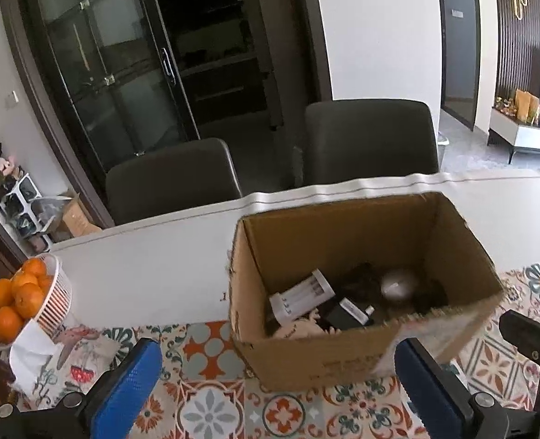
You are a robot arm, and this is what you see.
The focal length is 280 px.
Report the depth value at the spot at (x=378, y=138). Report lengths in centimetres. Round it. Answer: Approx. 71 centimetres.
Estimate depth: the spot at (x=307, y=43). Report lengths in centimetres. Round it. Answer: Approx. 126 centimetres.
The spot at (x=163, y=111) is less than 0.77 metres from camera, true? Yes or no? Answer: No.
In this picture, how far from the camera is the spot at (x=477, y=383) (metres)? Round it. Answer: Approx. 0.23 metres.
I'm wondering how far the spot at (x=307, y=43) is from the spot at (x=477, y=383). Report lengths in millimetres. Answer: Approx. 1515 millimetres.
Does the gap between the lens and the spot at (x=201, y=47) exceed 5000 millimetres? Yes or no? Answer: No.
